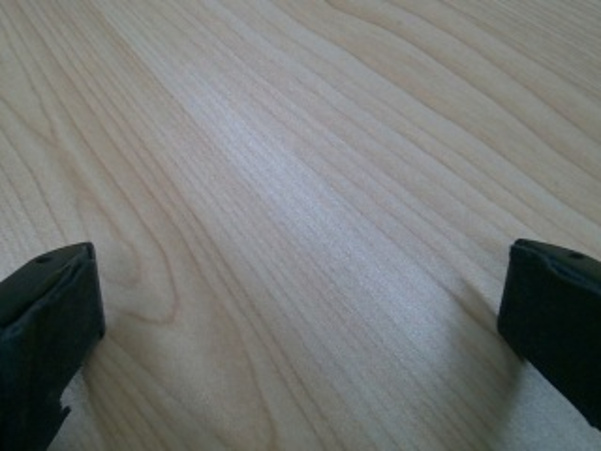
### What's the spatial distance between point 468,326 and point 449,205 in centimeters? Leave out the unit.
3.2

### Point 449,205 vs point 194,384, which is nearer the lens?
point 194,384

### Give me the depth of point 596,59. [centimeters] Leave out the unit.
14.5

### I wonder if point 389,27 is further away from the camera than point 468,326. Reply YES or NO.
YES

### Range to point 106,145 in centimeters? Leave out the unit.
11.4

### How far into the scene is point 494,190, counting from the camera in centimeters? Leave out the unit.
11.8

